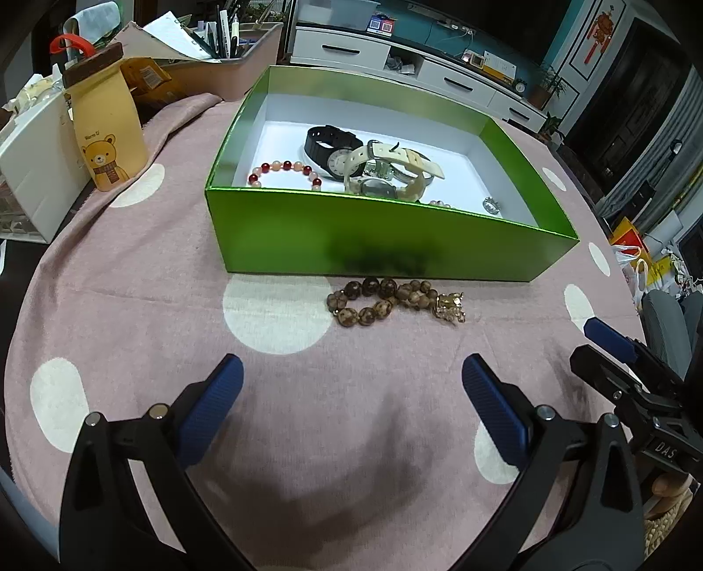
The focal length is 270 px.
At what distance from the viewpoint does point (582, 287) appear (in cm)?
26.0

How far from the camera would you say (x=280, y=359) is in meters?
0.148

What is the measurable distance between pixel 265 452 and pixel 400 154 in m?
0.210

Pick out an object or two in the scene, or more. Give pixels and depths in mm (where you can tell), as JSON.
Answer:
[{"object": "pink polka-dot tablecloth", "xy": [131, 281], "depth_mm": 144}, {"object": "green box", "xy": [364, 239], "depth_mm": 150}, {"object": "brown wooden-bead bracelet", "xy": [390, 302]}]

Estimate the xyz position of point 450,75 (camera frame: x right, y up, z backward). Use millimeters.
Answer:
(678, 1385, -1366)

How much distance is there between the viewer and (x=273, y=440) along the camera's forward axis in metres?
0.124

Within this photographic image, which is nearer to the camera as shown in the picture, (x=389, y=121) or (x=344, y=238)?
(x=344, y=238)

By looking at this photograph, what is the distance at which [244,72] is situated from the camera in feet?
0.871

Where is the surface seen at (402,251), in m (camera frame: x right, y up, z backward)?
(0.031, 0.017, -0.164)

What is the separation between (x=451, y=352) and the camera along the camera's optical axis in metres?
0.175

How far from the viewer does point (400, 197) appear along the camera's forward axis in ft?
0.702

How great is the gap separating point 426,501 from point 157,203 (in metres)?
0.298

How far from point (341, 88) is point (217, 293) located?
9.40 inches

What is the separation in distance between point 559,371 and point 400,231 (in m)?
0.206

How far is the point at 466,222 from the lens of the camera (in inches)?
5.63

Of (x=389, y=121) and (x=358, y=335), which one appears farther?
(x=389, y=121)

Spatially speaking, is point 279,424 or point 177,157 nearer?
point 279,424

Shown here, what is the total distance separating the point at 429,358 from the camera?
0.169m
